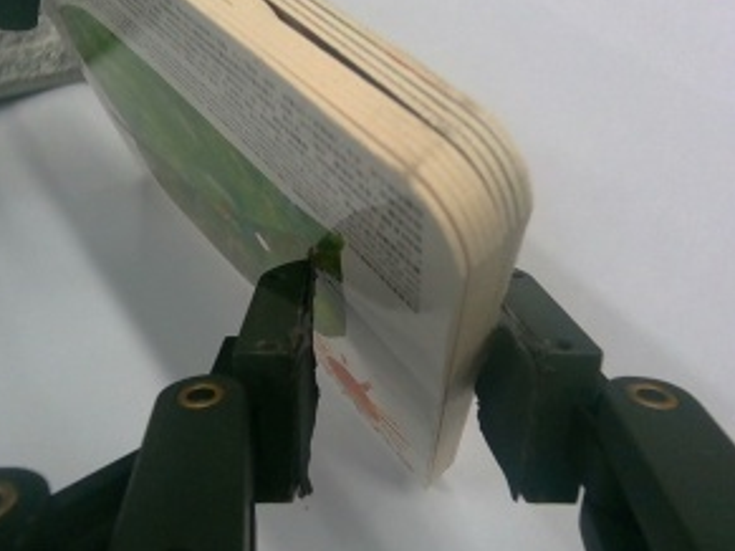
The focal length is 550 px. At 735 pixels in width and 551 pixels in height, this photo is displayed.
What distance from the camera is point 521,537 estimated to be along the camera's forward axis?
15.5cm

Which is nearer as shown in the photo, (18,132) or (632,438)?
(632,438)

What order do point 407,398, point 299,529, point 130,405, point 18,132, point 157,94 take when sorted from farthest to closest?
point 18,132, point 130,405, point 299,529, point 157,94, point 407,398

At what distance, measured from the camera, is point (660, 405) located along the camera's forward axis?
0.07m

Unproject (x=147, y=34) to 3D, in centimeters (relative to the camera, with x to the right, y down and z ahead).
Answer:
(-4.0, -4.4, 9.8)

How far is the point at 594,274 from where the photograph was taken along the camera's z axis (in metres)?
0.20

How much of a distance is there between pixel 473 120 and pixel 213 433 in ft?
0.15

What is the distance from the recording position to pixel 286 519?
16.0 centimetres

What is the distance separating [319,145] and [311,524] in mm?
125

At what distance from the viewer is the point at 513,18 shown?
0.939ft

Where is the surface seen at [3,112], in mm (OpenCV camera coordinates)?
(-188, -84, 273)

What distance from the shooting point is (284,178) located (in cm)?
8.8

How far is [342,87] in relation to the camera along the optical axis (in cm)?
6.8

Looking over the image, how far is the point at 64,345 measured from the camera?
0.20 metres

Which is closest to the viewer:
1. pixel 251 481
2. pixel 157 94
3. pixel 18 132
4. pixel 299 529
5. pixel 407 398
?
pixel 251 481

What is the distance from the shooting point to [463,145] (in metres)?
0.06

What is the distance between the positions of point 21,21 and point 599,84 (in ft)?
0.76

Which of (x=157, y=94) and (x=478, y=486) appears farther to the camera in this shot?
(x=478, y=486)

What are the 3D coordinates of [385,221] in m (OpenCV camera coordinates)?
(0.002, -0.007, 0.070)

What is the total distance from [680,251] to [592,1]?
0.16 meters

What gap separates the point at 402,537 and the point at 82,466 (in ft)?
0.34

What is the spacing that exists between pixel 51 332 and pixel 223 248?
0.07 meters

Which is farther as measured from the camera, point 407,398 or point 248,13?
point 407,398
